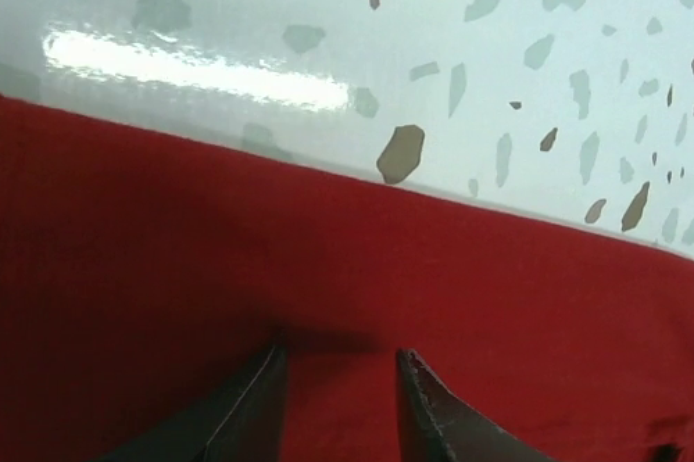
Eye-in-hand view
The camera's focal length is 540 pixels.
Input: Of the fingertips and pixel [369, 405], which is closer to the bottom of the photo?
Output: pixel [369, 405]
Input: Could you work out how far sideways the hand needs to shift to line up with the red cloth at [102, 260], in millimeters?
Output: 54 to the left
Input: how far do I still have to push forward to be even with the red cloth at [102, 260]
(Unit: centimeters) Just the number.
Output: 0.5
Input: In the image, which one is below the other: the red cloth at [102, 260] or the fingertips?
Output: the fingertips
